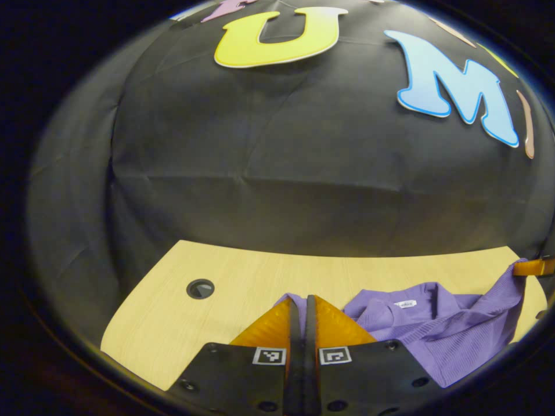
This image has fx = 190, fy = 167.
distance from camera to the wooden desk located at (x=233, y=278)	0.362 meters
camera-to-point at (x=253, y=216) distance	0.459 meters
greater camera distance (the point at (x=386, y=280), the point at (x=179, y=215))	the point at (x=179, y=215)
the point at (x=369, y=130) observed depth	0.318 meters
